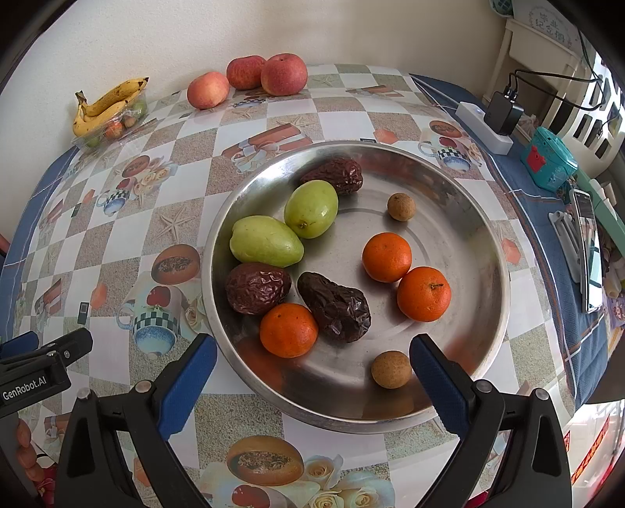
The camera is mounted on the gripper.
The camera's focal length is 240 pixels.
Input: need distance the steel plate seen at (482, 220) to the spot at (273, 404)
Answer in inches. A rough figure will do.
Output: 8 in
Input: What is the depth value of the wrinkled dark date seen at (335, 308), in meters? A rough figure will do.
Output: 0.13 m
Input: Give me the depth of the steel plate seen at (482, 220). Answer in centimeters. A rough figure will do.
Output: 16 cm
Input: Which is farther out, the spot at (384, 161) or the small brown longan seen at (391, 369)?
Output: the spot at (384, 161)
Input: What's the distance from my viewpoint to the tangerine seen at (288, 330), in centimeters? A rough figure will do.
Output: 13 cm
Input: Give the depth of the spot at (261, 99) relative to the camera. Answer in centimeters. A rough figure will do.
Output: 30 cm
